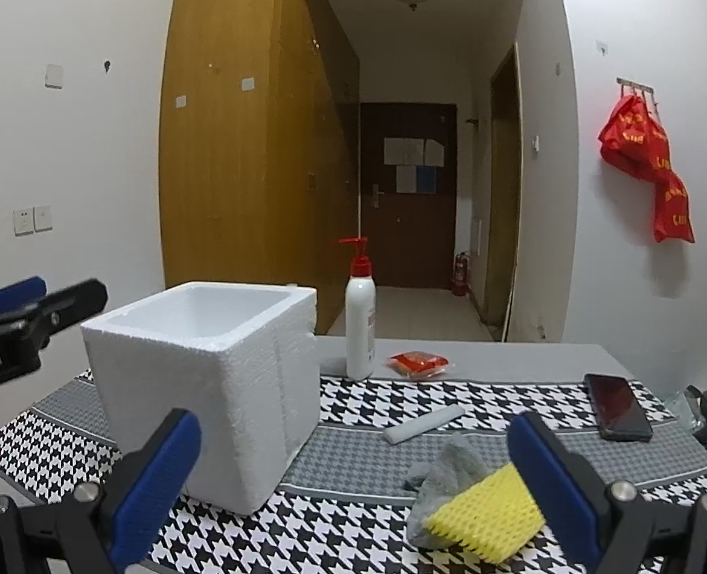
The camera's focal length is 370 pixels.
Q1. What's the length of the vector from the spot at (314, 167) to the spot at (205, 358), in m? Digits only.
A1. 2.158

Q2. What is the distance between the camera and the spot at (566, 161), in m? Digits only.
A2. 1.308

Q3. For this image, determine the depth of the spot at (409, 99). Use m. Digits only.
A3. 3.668

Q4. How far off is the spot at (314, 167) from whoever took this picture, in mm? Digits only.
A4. 2229

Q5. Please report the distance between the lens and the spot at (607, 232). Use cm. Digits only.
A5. 122.0

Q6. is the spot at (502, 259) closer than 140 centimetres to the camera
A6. No

